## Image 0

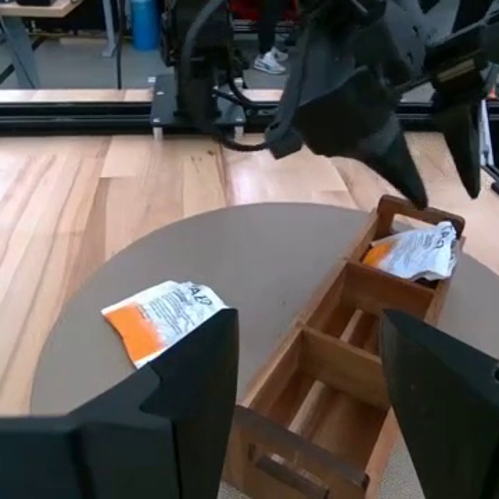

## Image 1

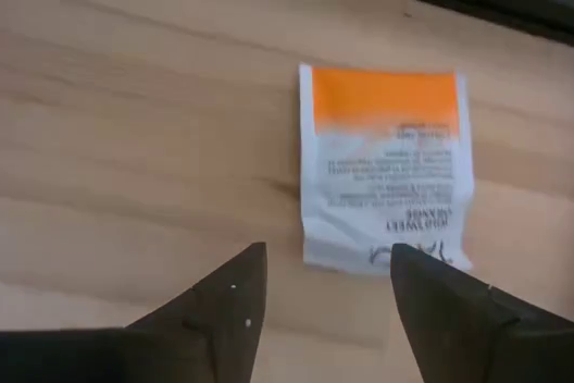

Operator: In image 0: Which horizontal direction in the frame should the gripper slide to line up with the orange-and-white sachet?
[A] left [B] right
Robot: A
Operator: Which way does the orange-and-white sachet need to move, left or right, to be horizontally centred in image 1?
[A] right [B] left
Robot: B
